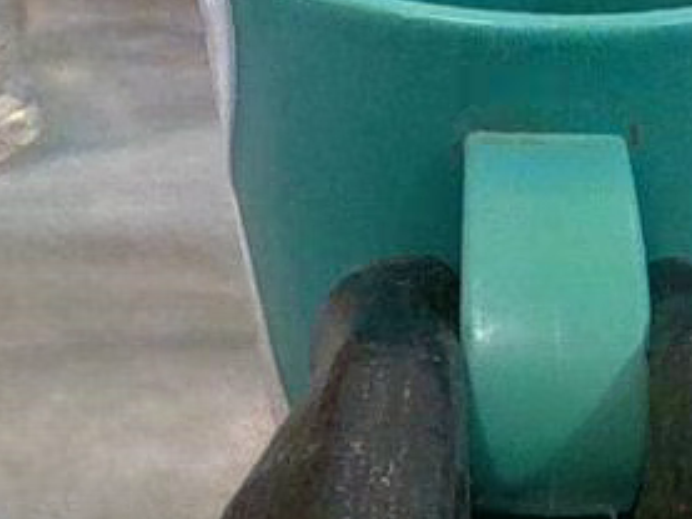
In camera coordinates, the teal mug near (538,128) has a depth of 95 mm.
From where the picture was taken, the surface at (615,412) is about 75 mm away.
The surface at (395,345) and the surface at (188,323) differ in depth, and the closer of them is the surface at (395,345).
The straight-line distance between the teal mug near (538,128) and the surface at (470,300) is 22 mm.
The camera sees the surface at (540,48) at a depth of 90 mm.
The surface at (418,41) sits 93 mm from the camera.
